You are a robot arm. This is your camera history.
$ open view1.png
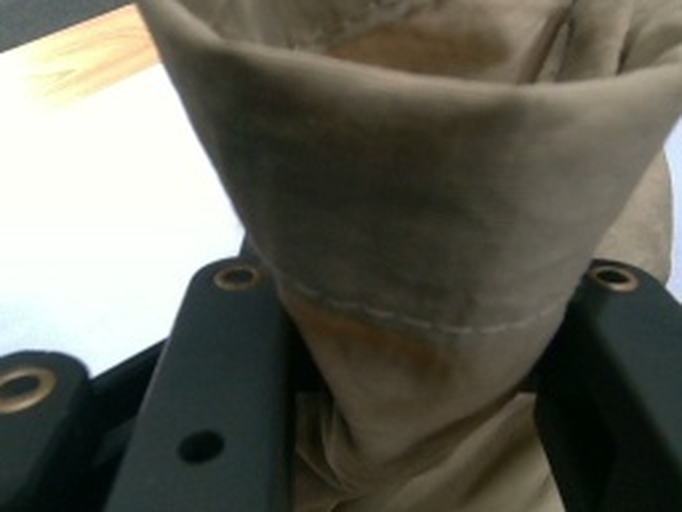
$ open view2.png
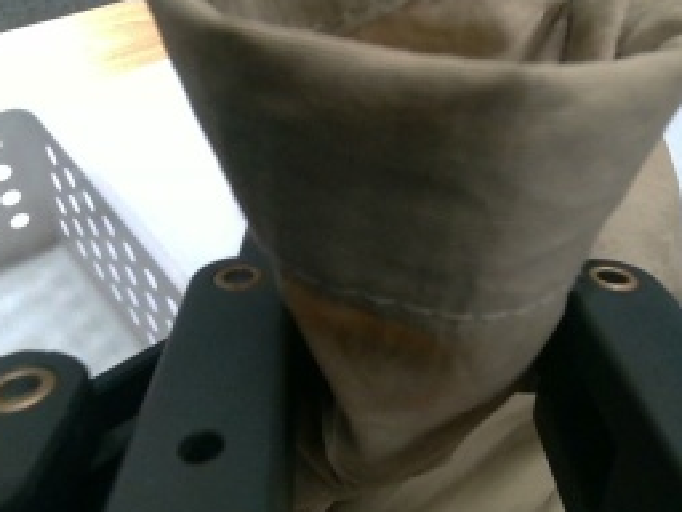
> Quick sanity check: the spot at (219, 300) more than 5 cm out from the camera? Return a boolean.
True
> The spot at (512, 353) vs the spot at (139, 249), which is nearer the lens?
spot at (512, 353)
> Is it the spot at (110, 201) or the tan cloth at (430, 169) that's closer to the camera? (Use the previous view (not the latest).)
tan cloth at (430, 169)
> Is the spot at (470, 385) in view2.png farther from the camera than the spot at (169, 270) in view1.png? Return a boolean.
False
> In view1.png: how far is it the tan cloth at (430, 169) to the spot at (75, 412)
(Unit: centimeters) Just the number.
4.4
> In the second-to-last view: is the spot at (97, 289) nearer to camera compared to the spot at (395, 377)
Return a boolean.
False
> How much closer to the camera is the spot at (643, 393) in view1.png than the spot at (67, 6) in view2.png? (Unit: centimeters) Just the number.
137.2
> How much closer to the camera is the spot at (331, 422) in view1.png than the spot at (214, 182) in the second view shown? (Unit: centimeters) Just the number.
25.8
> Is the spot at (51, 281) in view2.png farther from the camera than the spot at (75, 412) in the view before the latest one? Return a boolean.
True
